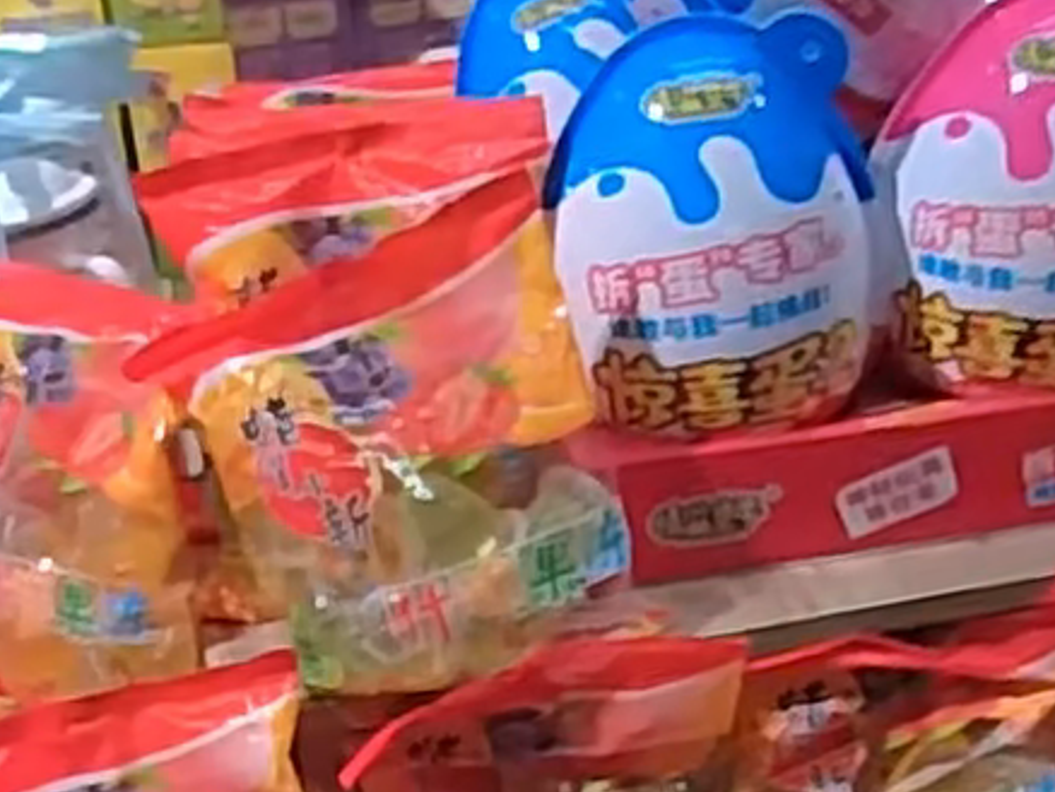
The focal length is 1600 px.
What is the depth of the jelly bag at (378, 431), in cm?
61.3
